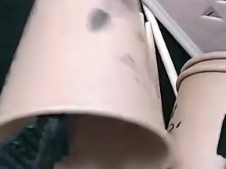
Which of these is closer to the viewer: pixel (176,153) or pixel (49,153)?
pixel (49,153)
Which of these is closer to the viewer: pixel (114,156) or pixel (200,112)?
pixel (200,112)
Which of these is closer to the viewer: pixel (207,26) or pixel (57,132)?
pixel (57,132)
what is distance of pixel (183,90) to the camera
Use centimeters. Just the number.
18.2
Distance of pixel (176,153) relative to pixel (49,153), in centimeters? Just the number.
7.2
Let me check the distance from pixel (207,26) to pixel (183,90). Use centimeters. Just the number.
5.9
Can you estimate how far pixel (114,156) is from pixel (200,112), in centimeters? Just the number.
5.4
